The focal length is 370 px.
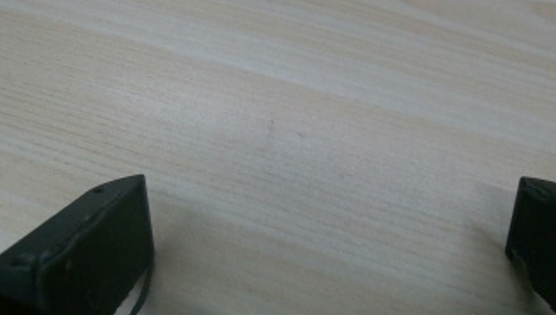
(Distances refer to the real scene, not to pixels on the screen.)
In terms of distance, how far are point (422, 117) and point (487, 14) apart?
5.7 centimetres

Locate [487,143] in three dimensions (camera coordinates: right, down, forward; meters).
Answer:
(0.066, -0.005, 0.113)

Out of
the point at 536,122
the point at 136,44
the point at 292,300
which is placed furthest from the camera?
the point at 136,44

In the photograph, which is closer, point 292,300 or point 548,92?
point 292,300

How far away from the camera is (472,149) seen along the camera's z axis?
0.11 meters

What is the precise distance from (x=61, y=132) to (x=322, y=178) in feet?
0.28

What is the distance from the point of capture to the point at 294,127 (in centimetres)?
11.8

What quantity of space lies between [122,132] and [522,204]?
11.3 centimetres

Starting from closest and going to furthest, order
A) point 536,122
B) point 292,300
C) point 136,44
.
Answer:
1. point 292,300
2. point 536,122
3. point 136,44

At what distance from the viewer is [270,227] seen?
104 mm

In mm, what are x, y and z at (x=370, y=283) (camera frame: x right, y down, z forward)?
(24, 33, 95)

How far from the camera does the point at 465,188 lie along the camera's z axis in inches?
4.17

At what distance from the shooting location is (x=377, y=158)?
0.11 metres

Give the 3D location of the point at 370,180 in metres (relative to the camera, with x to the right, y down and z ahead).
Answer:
(0.028, 0.007, 0.109)

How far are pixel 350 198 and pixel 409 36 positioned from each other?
0.227 ft

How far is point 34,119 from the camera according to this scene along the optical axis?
12.4 centimetres

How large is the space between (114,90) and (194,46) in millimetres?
32

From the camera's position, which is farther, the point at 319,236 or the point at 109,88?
the point at 109,88

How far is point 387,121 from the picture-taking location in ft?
0.39

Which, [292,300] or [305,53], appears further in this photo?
[305,53]

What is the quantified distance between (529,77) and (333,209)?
8.5cm

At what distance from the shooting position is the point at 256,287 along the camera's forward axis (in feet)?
0.32

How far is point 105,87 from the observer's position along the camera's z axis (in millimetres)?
129
